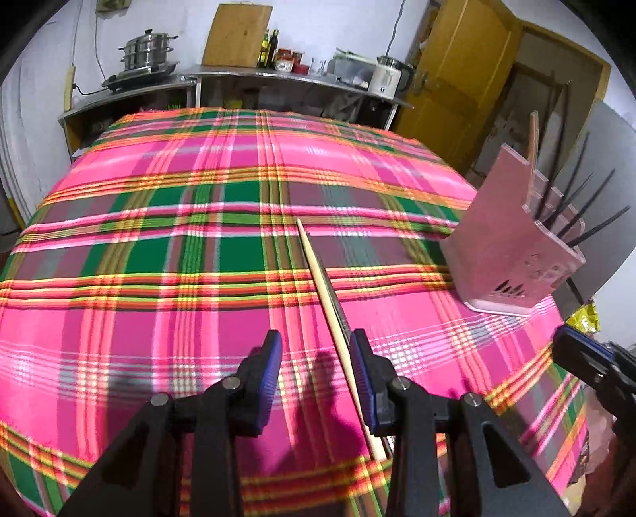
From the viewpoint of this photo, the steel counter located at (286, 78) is 82.7 cm away.
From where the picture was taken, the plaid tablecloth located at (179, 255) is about 16.6 cm away.
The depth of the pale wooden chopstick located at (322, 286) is 17.8 cm.
